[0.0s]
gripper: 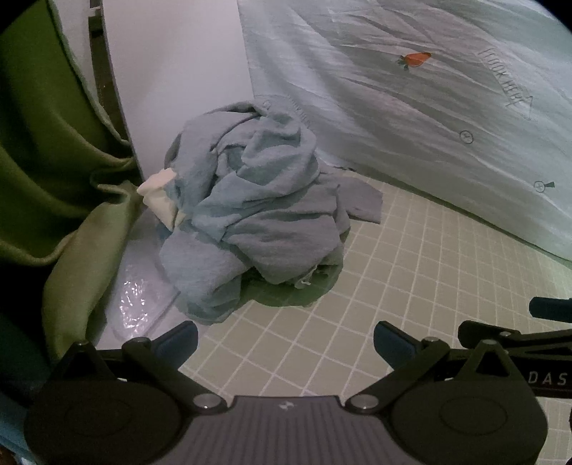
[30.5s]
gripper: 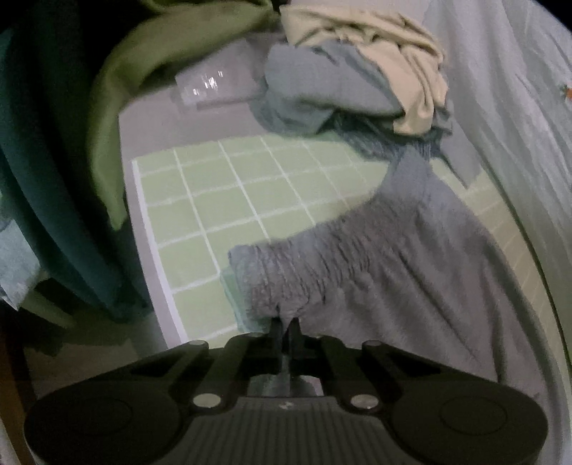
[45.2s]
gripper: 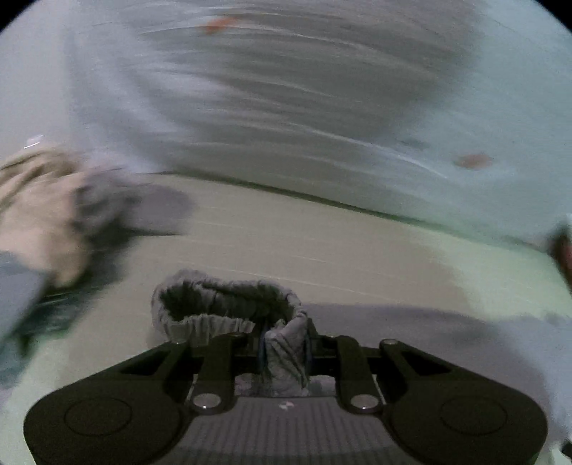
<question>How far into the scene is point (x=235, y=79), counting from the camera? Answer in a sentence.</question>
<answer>Its depth is about 33.8 cm.</answer>
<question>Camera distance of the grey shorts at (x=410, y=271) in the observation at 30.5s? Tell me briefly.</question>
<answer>Around 23.3 cm.</answer>
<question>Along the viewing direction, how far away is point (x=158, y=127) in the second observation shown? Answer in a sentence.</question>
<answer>Its depth is about 23.2 cm.</answer>
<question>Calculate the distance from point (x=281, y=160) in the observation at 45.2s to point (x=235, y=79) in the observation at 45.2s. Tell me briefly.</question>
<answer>Around 16.2 cm, point to point.</answer>
